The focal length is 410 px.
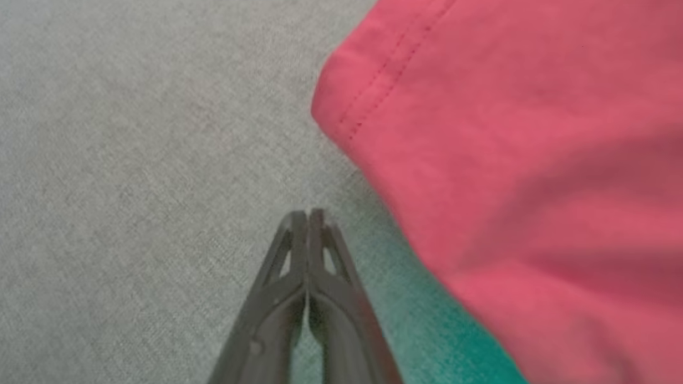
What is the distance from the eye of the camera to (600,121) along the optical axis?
8.8 centimetres

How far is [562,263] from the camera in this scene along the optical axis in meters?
0.085

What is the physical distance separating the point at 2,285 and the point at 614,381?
0.195 metres

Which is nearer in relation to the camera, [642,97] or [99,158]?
[642,97]

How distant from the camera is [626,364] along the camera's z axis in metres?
0.075

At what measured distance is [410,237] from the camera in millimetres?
96

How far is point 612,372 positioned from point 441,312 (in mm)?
43

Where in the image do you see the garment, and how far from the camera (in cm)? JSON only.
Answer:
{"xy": [603, 107], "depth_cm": 8.9}

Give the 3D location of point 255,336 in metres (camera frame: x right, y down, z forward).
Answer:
(-0.015, 0.025, 0.070)

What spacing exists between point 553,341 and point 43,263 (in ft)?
0.551

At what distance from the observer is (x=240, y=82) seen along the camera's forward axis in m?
0.171

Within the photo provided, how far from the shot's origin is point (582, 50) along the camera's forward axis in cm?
9.3

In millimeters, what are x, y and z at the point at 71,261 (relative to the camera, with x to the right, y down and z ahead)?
(-101, 26, 145)

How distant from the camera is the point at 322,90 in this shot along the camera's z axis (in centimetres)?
10.9

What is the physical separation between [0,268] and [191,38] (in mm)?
131

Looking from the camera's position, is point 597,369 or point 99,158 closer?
point 597,369

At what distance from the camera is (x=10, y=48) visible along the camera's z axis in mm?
226

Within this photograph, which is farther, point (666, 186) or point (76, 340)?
point (76, 340)
